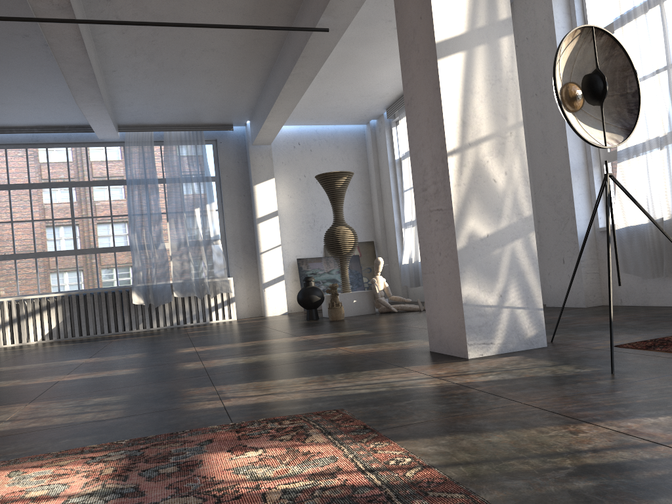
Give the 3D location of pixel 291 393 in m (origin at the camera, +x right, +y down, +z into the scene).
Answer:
(-0.37, 0.68, 3.09)

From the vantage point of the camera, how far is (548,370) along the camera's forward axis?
300cm

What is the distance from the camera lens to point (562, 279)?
6780 mm

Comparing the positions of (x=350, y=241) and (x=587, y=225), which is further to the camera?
(x=350, y=241)

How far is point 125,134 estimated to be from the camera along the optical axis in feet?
37.0

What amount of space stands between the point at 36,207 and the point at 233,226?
3649 millimetres

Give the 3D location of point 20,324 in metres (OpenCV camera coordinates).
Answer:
(-6.11, 1.07, 10.44)

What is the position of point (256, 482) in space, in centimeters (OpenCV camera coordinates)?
(-30, 63, 167)

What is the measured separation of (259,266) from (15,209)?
460 centimetres

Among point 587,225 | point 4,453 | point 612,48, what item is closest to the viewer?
point 4,453

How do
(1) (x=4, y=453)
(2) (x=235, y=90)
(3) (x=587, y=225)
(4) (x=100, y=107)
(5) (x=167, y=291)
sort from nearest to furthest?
(1) (x=4, y=453) < (3) (x=587, y=225) < (4) (x=100, y=107) < (2) (x=235, y=90) < (5) (x=167, y=291)

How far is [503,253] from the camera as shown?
377 cm

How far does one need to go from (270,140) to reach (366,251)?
3215mm

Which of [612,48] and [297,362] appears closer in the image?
[612,48]

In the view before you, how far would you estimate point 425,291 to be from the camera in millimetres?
4173

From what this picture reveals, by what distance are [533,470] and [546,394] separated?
930mm

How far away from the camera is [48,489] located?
5.84 feet

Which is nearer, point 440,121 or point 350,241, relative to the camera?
point 440,121

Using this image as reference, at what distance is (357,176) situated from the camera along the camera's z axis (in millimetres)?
12947

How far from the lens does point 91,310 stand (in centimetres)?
1081

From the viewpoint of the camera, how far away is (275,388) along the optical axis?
3292 mm

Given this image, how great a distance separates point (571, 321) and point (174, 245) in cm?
827

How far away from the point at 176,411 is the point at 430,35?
108 inches
